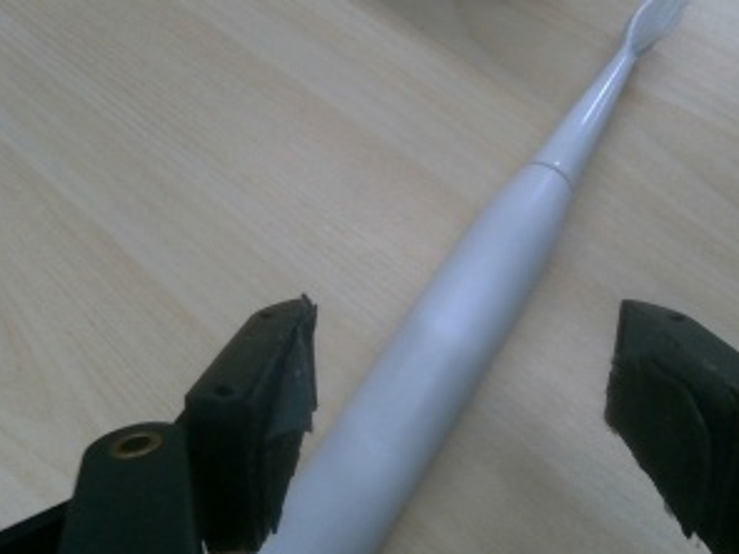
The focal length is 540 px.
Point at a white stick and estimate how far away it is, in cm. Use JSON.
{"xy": [353, 487], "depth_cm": 13.1}
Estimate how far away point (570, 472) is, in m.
0.141
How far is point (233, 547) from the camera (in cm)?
7.1
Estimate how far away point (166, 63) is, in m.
0.196
